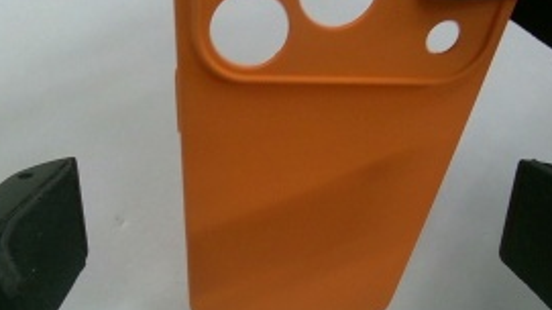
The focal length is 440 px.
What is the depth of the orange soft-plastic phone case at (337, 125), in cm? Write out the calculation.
Actual size ≈ 7.3 cm
Opposite edges: (180, 125), (463, 125)
Size in pixels = 463 − 180 = 283 px
Depth = focal length × actual size / size in pixels = 440 × 7.3 / 283 = 11.3 cm
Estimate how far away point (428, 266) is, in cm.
24.0
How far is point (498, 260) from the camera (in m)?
0.256
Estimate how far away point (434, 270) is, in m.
0.239
